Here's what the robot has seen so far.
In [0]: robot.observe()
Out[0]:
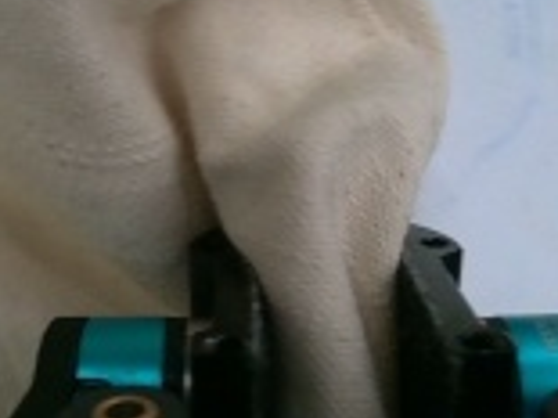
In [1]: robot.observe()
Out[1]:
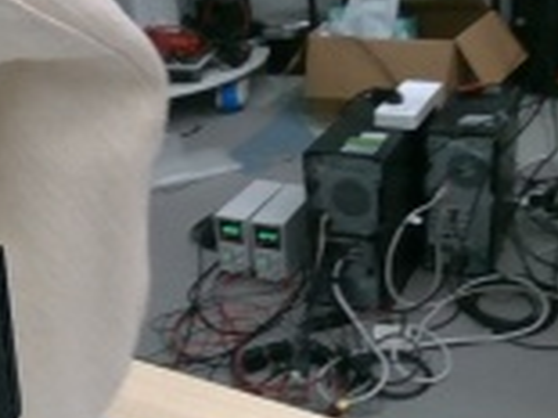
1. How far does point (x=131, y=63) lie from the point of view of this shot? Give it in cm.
18.7 cm
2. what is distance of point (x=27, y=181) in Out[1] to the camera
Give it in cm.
18.8 cm
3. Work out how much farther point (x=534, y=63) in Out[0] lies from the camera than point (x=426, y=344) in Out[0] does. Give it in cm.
8.7 cm
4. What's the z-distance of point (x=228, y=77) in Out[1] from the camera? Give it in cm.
292.5 cm
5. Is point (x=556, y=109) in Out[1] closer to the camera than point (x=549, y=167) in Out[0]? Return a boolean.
False
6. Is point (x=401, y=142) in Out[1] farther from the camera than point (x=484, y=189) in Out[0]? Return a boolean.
True
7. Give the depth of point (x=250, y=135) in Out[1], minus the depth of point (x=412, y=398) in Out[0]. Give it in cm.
264.4 cm
